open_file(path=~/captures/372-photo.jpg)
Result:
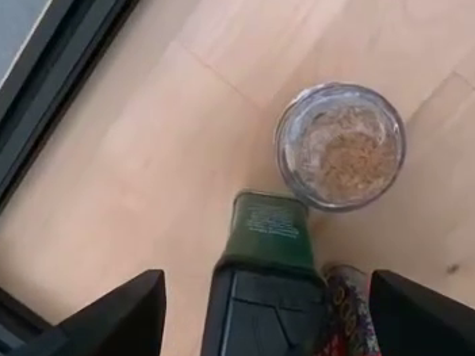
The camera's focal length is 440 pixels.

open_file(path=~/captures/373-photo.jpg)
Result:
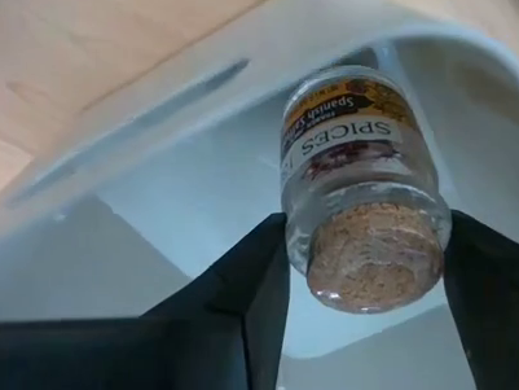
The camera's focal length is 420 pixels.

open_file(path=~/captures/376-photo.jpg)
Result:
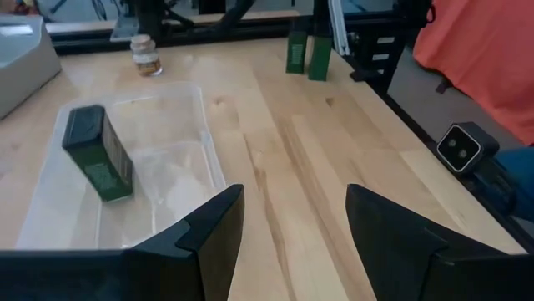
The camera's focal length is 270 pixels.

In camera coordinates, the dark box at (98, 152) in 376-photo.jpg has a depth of 9.4 in.
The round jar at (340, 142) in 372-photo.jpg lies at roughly 4.9 in from the camera.
